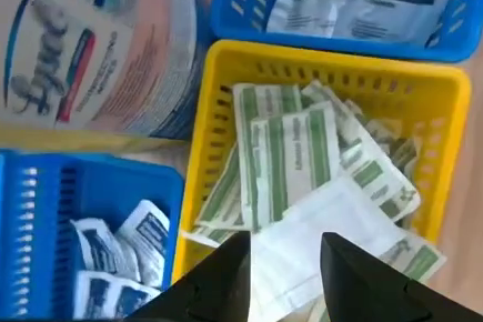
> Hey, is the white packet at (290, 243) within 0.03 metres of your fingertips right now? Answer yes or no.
no
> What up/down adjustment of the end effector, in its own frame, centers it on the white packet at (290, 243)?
0.020 metres down
